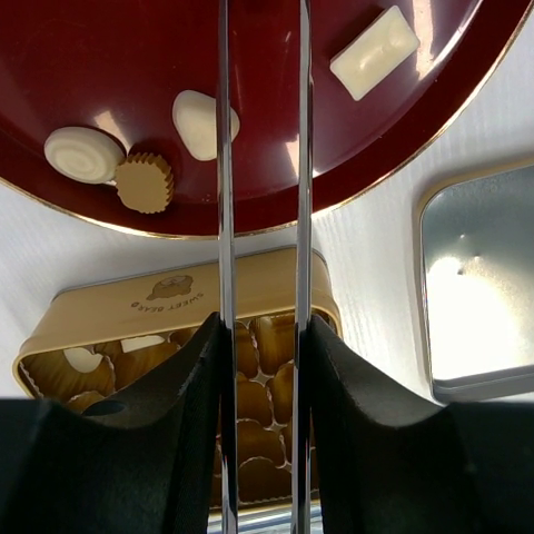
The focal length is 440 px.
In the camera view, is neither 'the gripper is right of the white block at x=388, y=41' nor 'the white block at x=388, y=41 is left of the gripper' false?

no

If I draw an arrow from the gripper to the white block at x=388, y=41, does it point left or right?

right

